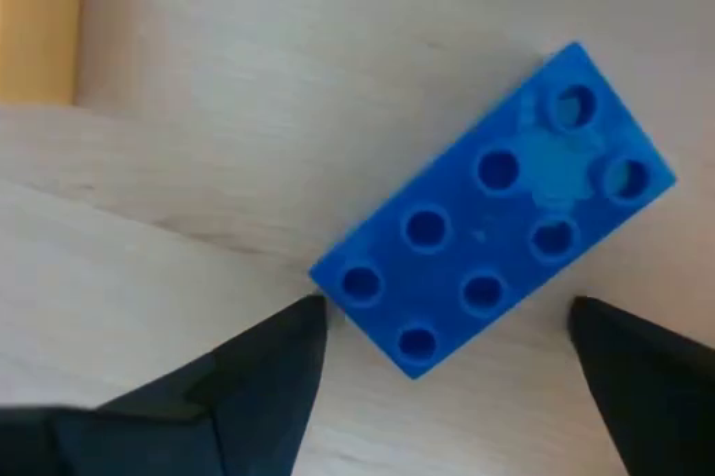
Prompt: If the image were rotated a full 360 degrees, which side would the yellow block near 24,29 be on, right or left?
A) right
B) left
Response: B) left

Prompt: If I put my fingers on the left side of the yellow block near 24,29, from the camera's view, are they between the yellow block near 24,29 and the blue block near 553,171?
A) no
B) yes
Response: A) no

Prompt: If you covered the half of the photo that doesn't show the blue block near 553,171, which half would stay visible, right or left?
A) right
B) left
Response: A) right

Prompt: In OpenGL-style texture coordinates with v = 0 at the bottom of the image, which has the greater v, the yellow block near 24,29 or the blue block near 553,171?
A) the yellow block
B) the blue block
Response: A) the yellow block

